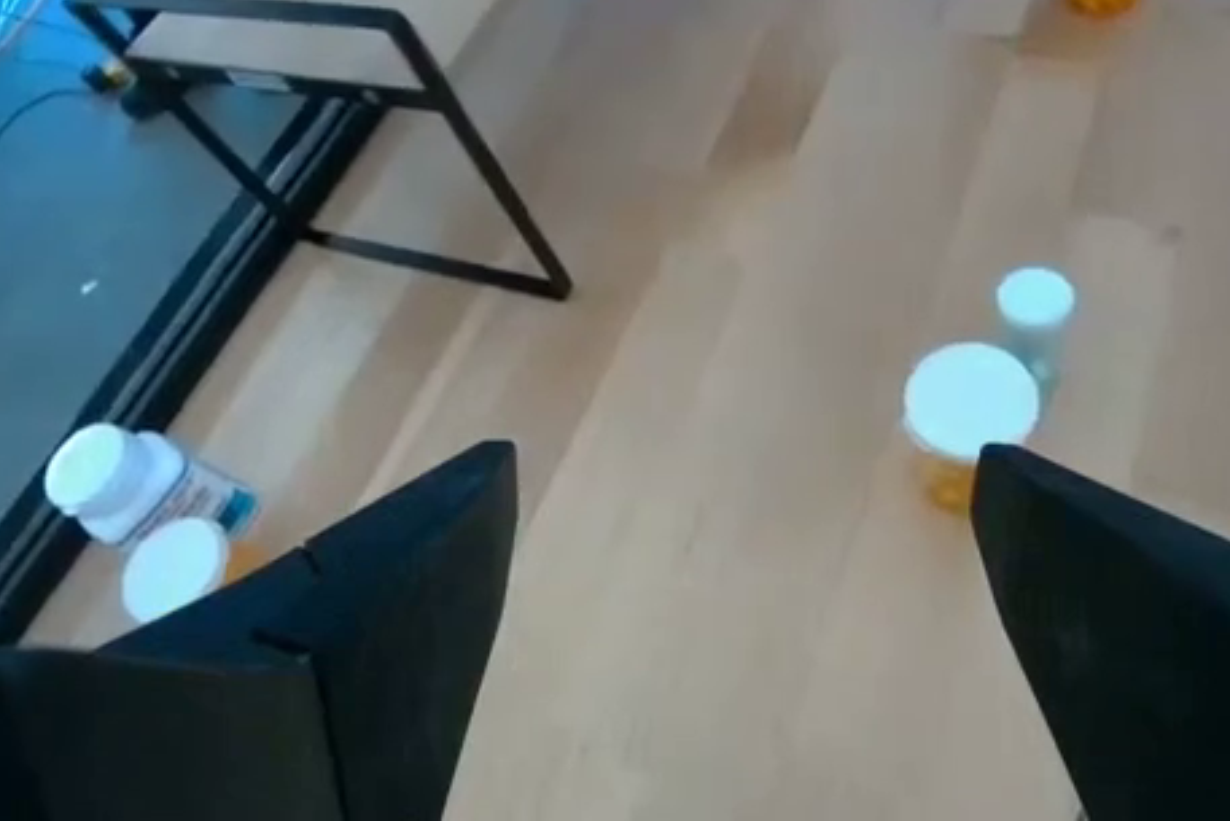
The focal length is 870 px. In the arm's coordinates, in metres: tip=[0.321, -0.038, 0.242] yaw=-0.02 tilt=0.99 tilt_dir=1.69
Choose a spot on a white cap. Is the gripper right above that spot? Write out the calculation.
White cap: at (970, 399)
Spot straight below the gripper: (840, 802)
Error right in the picture ≈ 0.061 m
Error up in the picture ≈ 0.114 m
Picture right, in the arm's axes = (cos(yaw), sin(yaw)) = (cos(-0.02), sin(-0.02)) = (1.000, -0.020)
Picture up, in the arm's axes = (-sin(yaw), cos(yaw)) = (0.020, 1.000)
Move = error right × picture right + error up × picture up = 0.061 × (1.000, -0.020) + 0.114 × (0.020, 1.000) = (0.063, 0.113) m
New position = tip + move = (0.321, -0.038) + (0.063, 0.113) = (0.384, 0.075) m
Distance to move = √(0.063² + 0.113²) = 0.129 m
Lined up (within 0.02 m)? 0.129 ≥ 0.02, so no
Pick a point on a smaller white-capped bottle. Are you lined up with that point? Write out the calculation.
Smaller white-capped bottle: at (1037, 294)
Spot straight below the gripper: (840, 802)
Error right in the picture ≈ 0.094 m
Error up in the picture ≈ 0.156 m
Picture right, in the arm's axes = (cos(yaw), sin(yaw)) = (cos(-0.02), sin(-0.02)) = (1.000, -0.020)
Picture up, in the arm's axes = (-sin(yaw), cos(yaw)) = (0.020, 1.000)
Move = error right × picture right + error up × picture up = 0.094 × (1.000, -0.020) + 0.156 × (0.020, 1.000) = (0.097, 0.154) m
New position = tip + move = (0.321, -0.038) + (0.097, 0.154) = (0.418, 0.116) m
Distance to move = √(0.097² + 0.154²) = 0.182 m
Lined up (within 0.02 m)? 0.182 ≥ 0.02, so no
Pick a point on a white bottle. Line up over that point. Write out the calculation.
White bottle: at (127, 483)
Spot straight below the gripper: (840, 802)
Error right in the picture ≈ -0.293 m
Error up in the picture ≈ 0.123 m
Picture right, in the arm's axes = (cos(yaw), sin(yaw)) = (cos(-0.02), sin(-0.02)) = (1.000, -0.020)
Picture up, in the arm's axes = (-sin(yaw), cos(yaw)) = (0.020, 1.000)
Move = error right × picture right + error up × picture up = -0.293 × (1.000, -0.020) + 0.123 × (0.020, 1.000) = (-0.291, 0.129) m
New position = tip + move = (0.321, -0.038) + (-0.291, 0.129) = (0.030, 0.091) m
Distance to move = √((-0.291)² + 0.129²) = 0.318 m
Lined up before moving (within 0.02 m)? 0.318 ≥ 0.02, so no
